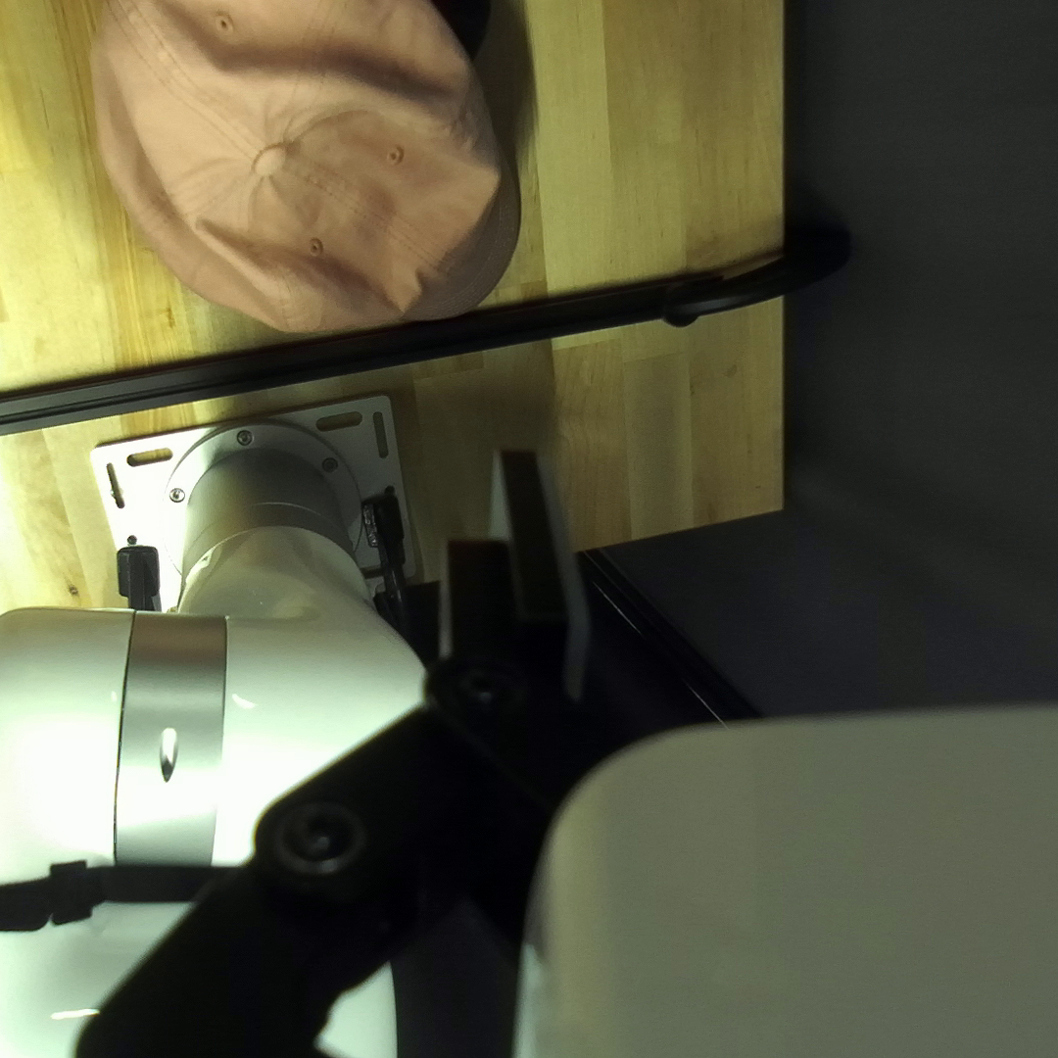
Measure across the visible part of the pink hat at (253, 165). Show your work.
True span ≈ 19.1 cm
Edge pixels: (105, 165), (509, 165)
Span in pixels = 509 - 105 = 404 px
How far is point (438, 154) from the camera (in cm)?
48.5
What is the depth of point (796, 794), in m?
0.071
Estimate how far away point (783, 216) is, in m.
0.662
